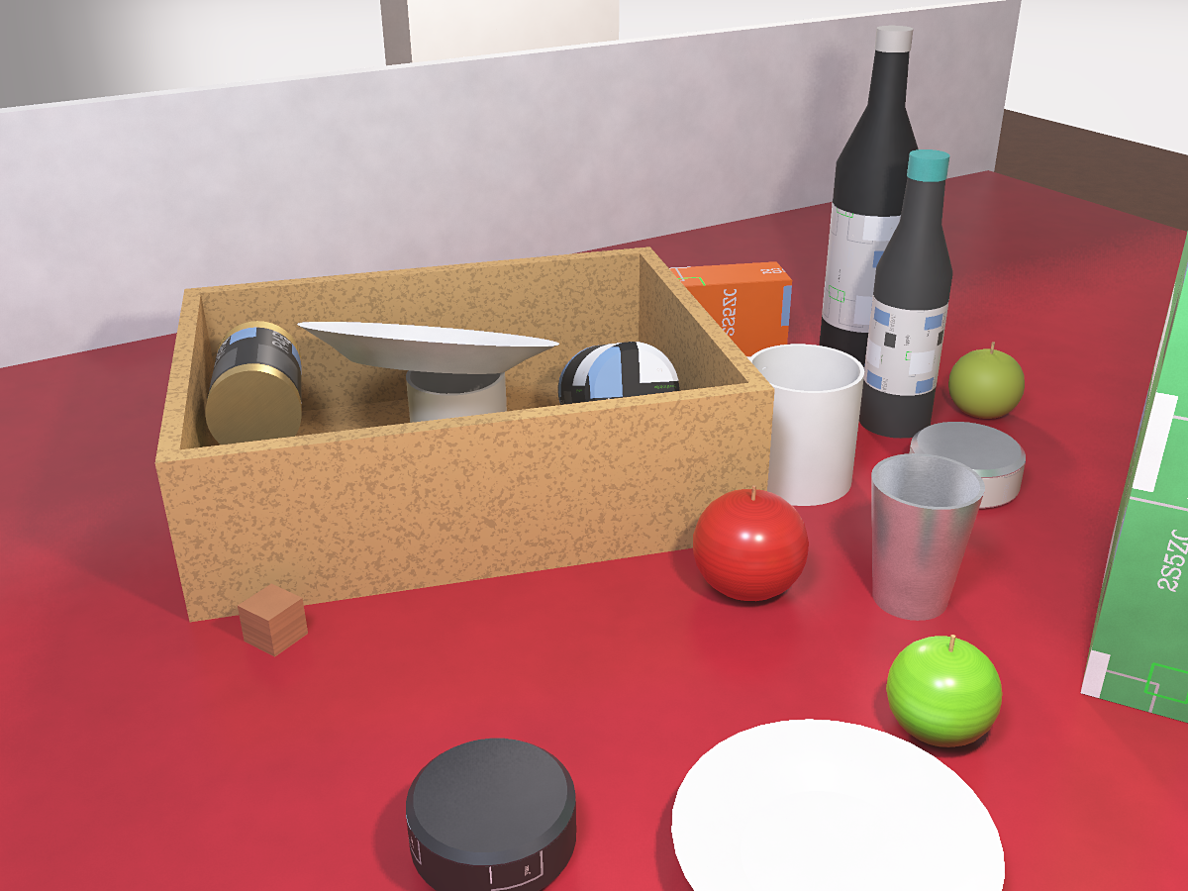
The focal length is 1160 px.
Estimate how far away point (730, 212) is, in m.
1.48
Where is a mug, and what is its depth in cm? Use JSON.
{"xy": [812, 421], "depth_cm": 84.6}
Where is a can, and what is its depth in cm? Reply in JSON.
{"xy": [491, 818], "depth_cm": 56.5}
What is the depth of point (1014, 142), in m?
5.45
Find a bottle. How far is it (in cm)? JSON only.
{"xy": [255, 385], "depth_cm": 79.0}
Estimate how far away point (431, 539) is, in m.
0.78
